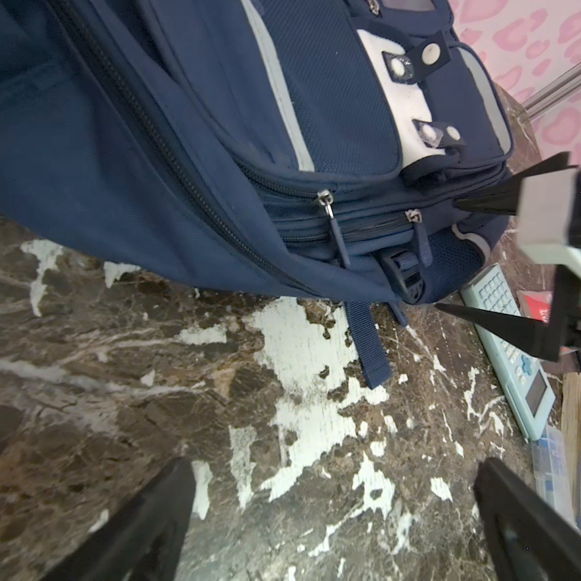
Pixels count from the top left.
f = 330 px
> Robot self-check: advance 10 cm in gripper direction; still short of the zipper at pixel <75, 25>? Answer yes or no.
no
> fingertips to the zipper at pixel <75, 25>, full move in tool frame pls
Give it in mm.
Move the gripper 87 mm left, 114 mm up and 77 mm forward.
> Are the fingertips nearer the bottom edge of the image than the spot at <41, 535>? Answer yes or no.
No.
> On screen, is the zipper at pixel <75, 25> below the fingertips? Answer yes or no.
No.
